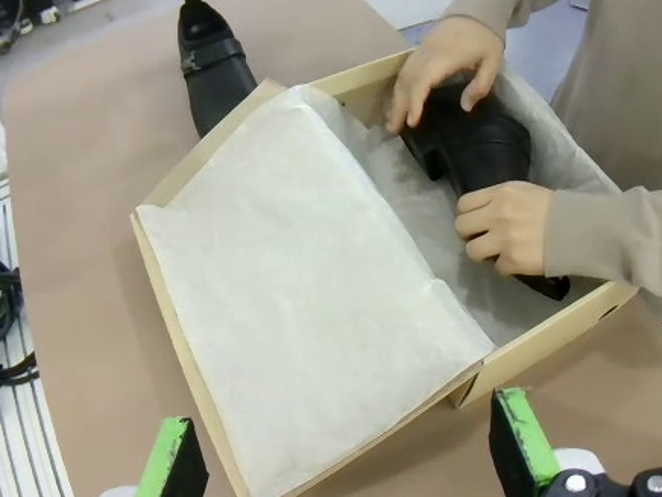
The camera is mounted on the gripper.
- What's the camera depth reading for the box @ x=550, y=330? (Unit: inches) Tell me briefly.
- 15.0 inches from the camera.
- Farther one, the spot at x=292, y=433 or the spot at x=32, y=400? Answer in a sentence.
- The spot at x=32, y=400 is more distant.
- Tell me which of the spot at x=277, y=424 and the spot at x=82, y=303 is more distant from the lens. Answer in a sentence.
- The spot at x=82, y=303 is further.
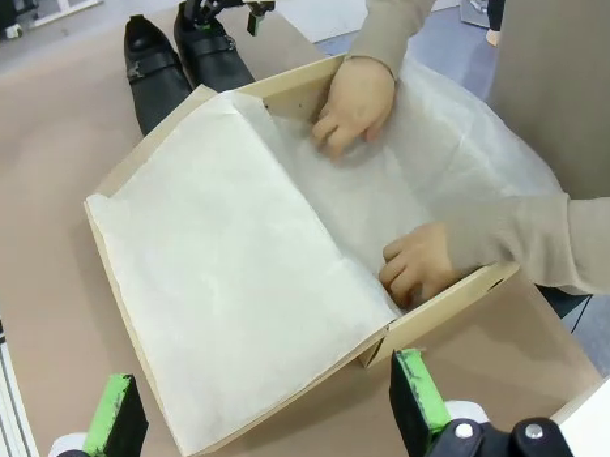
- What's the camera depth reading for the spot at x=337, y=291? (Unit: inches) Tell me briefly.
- 14.6 inches from the camera.
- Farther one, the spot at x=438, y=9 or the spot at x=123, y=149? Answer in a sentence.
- The spot at x=438, y=9 is more distant.
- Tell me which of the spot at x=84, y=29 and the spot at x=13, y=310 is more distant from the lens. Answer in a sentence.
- The spot at x=84, y=29 is further.
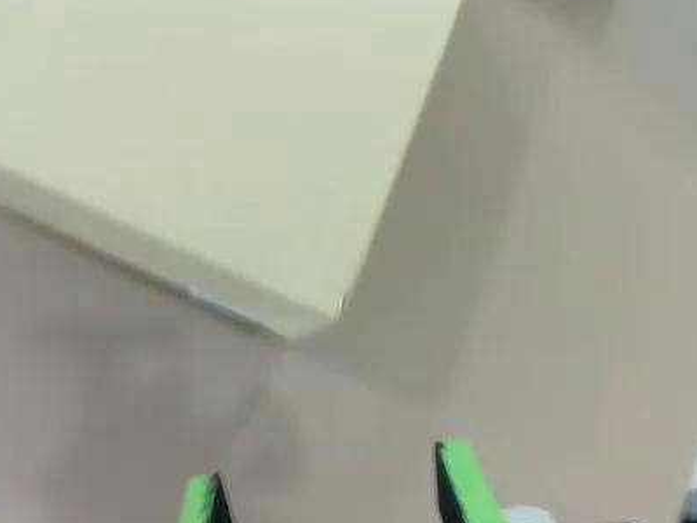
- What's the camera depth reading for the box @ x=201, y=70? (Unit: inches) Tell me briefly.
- 10.2 inches from the camera.
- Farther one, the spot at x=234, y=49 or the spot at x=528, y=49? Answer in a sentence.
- The spot at x=528, y=49 is more distant.
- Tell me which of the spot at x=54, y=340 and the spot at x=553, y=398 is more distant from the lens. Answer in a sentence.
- The spot at x=553, y=398 is further.
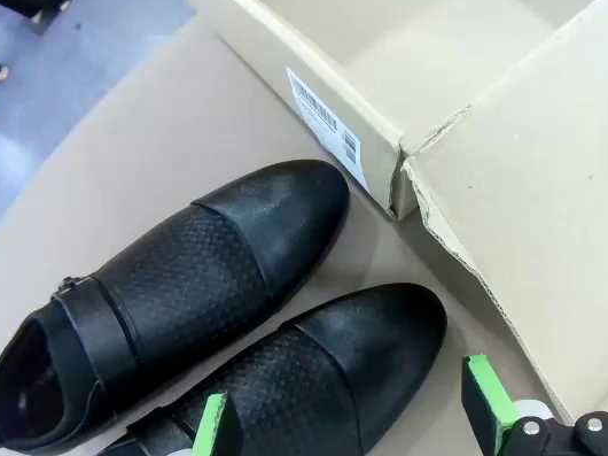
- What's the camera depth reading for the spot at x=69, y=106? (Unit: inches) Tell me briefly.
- 56.0 inches from the camera.
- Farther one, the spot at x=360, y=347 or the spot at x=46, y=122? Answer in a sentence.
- The spot at x=46, y=122 is more distant.
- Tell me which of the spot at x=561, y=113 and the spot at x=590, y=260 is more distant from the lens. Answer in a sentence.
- The spot at x=590, y=260 is further.
